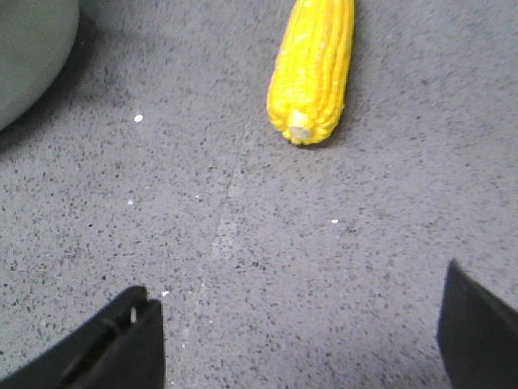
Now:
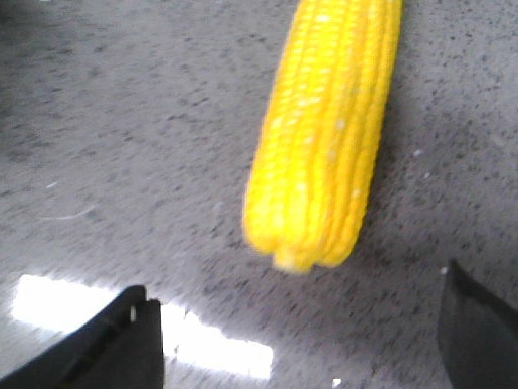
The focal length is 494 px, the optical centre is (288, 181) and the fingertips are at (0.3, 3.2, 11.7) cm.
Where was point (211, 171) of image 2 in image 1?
[243, 107]
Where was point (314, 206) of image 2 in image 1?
[310, 81]
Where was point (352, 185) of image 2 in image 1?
[332, 77]
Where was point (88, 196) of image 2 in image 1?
[163, 123]
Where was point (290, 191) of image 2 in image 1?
[295, 75]
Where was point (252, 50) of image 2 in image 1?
[267, 46]
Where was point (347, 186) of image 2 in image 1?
[330, 77]
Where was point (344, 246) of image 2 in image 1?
[331, 109]
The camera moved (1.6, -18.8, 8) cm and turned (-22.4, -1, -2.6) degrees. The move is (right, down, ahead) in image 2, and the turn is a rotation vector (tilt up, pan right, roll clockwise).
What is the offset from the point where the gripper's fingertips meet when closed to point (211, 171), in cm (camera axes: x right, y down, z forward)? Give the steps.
In image 1: (243, 107)
Lens distortion: small
With the camera's turn undone = (243, 107) rotated by (22.4, 1, 2.6) degrees = (254, -117)
Disparity in y = -117 - 171 = -288 px
Pixels from centre = -117 - 181 = -298 px
Depth = (focal length * move down - pixels from centre * move ahead) / disparity = (494 * (-18.8) - (-298) * 8) / (-288) = (-9287.2 - (-2384)) / (-288) = -6903.2 / (-288) = 24.0 cm
Right of the camera = (x - centre x) * depth / focal length = (211 - 288) * 24.0 / 494 = -3.7 cm
Down from the camera = (y - centre y) * depth / focal length = (171 - 181) * 24.0 / 494 = -0.5 cm
Offset = (right, down, depth) - fingertips = (-3.7, -0.5, 24.0) - (0.3, 3.2, 11.7) = (-4.0, -3.7, 12.3) cm
Between the fingers? no
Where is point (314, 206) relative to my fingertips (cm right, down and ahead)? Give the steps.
In image 1: (310, 81)
Lens distortion: small
With the camera's turn undone = (310, 81) rotated by (22.4, 1, 2.6) degrees = (334, -149)
Disparity in y = -149 - 206 = -355 px
Pixels from centre = -149 - 181 = -330 px
Depth = (focal length * move down - pixels from centre * move ahead) / disparity = (494 * (-18.8) - (-330) * 8) / (-355) = (-9287.2 - (-2640)) / (-355) = -6647.2 / (-355) = 18.7 cm
Right of the camera = (x - centre x) * depth / focal length = (314 - 288) * 18.7 / 494 = 1.0 cm
Down from the camera = (y - centre y) * depth / focal length = (206 - 181) * 18.7 / 494 = 0.9 cm
Offset = (right, down, depth) - fingertips = (1.0, 0.9, 18.7) - (0.3, 3.2, 11.7) = (0.7, -2.3, 7.0) cm
Between the fingers? no
